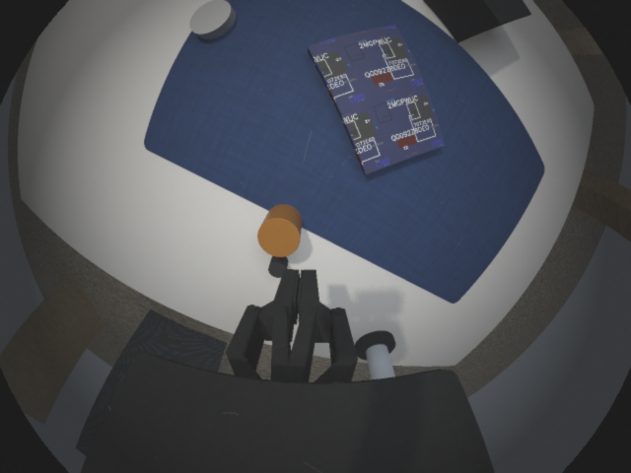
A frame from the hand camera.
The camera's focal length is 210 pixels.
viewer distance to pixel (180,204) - 27 cm
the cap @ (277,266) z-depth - 29 cm
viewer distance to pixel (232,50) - 18 cm
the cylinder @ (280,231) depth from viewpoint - 24 cm
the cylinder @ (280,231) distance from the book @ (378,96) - 20 cm
